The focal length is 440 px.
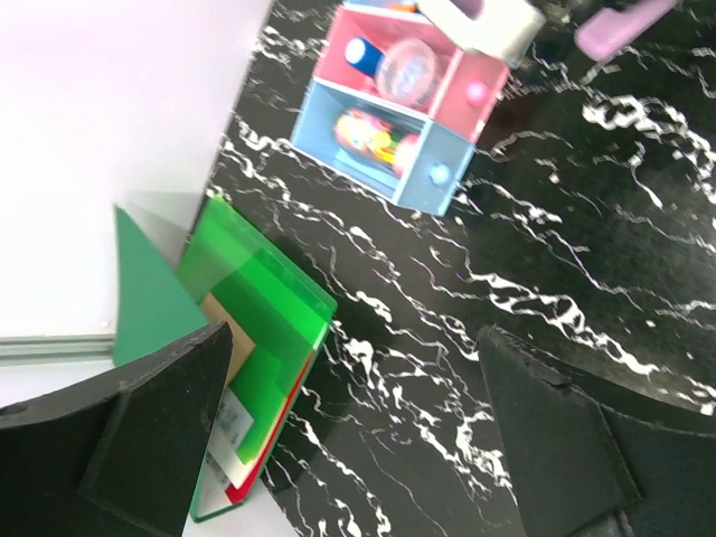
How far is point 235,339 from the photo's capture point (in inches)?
23.47

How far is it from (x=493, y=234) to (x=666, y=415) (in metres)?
0.33

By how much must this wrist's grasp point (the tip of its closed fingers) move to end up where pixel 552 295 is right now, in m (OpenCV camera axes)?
(0.158, 0.000, 0.203)

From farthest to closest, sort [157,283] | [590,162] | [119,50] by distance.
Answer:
1. [119,50]
2. [157,283]
3. [590,162]

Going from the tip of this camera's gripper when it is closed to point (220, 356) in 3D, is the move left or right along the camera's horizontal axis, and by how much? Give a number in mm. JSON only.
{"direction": "left", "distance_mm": 42}

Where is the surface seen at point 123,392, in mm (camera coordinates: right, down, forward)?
(-45, 23, 83)

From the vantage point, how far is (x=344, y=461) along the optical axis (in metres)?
0.48

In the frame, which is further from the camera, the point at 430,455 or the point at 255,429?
the point at 255,429

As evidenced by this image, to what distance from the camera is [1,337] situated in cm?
59.6

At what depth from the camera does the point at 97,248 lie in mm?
635

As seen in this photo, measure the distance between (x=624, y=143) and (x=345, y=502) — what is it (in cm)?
43.5

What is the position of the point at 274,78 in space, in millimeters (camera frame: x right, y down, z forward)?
(-120, -274, 614)

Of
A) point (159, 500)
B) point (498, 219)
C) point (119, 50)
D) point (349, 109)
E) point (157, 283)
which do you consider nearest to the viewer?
point (159, 500)

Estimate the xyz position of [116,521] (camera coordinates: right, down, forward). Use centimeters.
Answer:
(-4.5, 4.6, 8.0)

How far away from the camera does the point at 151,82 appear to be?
0.58 metres

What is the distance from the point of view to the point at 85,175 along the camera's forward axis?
0.58 metres

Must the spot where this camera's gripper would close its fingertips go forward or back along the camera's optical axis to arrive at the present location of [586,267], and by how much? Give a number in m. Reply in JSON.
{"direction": "forward", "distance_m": 0.188}

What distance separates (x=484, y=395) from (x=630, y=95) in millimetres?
266

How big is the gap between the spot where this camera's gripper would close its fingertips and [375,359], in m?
0.32

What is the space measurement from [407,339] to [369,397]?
80 mm

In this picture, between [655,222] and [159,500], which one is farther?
[655,222]

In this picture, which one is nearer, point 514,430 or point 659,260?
point 514,430

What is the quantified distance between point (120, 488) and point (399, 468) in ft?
1.28

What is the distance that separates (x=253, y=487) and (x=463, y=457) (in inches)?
12.44

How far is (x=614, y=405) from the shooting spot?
0.256 ft

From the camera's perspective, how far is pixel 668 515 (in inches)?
2.44

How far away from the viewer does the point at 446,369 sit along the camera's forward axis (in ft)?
1.33
